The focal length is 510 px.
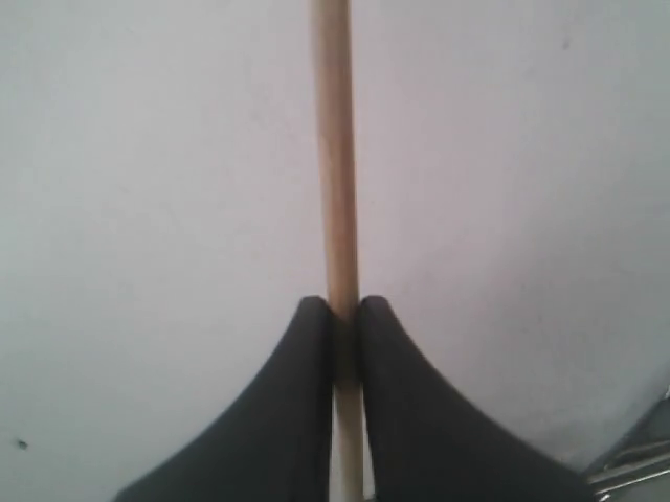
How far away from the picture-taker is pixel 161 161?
164 millimetres

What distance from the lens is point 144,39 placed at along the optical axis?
0.513 feet

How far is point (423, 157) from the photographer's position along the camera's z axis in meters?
0.148

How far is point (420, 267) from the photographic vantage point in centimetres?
15.5

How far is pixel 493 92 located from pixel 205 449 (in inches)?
4.53

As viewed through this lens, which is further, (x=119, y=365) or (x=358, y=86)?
(x=119, y=365)

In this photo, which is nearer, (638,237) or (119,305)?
(638,237)

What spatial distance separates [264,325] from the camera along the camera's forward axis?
16.8 cm

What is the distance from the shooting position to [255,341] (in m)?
0.170

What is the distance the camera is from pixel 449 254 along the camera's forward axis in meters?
0.152

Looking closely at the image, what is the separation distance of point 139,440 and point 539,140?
0.166 m

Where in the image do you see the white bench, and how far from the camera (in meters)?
(136, 209), 0.169 meters

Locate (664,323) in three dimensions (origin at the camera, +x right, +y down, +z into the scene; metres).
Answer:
(0.092, 0.026, 0.144)

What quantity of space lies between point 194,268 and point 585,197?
0.392ft

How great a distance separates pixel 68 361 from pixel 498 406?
0.484 feet

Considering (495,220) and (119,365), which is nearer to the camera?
(495,220)

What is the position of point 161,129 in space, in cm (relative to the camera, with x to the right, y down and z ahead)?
(-5.3, -3.1, 16.2)

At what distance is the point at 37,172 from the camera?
173mm

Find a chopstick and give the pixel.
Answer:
(333, 146)
